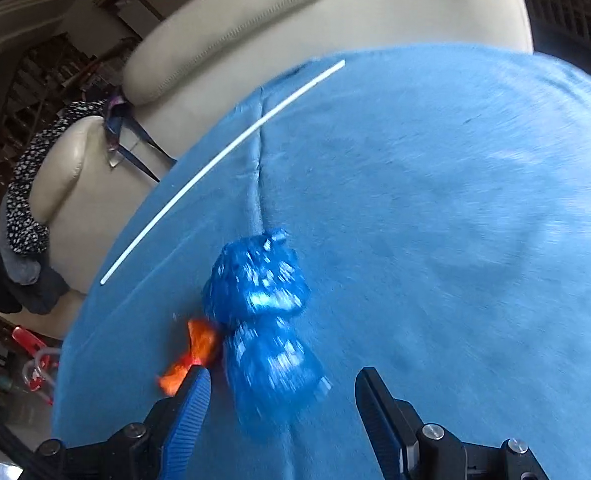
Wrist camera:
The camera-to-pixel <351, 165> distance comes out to 28.0 cm.
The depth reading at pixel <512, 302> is 13.8 cm.
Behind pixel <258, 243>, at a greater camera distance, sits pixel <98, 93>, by 202.8 cm.
